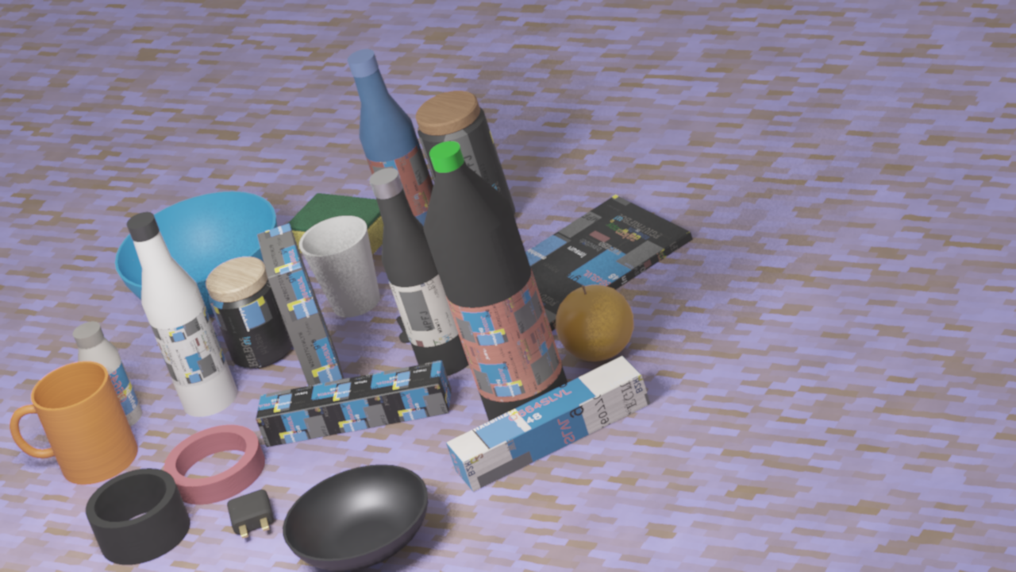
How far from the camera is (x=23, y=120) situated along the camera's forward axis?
170.19 inches

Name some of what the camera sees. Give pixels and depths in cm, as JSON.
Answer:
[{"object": "box", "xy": [548, 423], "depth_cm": 341.1}]

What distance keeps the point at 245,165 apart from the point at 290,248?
1.791 ft

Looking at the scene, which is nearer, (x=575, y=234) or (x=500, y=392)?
(x=500, y=392)

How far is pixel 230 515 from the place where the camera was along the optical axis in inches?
136.22

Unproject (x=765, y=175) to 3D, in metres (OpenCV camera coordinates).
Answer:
(0.277, -0.118, 3.745)

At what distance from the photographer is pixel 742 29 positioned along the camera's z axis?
4.021 meters

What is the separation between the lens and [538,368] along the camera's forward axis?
11.282ft

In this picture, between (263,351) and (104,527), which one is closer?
(104,527)

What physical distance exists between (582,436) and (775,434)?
0.201 meters

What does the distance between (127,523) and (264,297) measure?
1.100ft

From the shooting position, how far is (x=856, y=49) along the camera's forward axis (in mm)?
3914

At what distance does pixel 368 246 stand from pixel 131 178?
1.694ft

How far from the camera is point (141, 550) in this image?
11.336 ft

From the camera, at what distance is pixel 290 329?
354.4 centimetres

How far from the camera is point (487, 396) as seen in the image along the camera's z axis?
3462mm

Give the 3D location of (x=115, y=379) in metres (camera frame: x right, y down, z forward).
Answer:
(-0.411, 0.098, 3.646)

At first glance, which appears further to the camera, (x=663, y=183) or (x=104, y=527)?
(x=663, y=183)
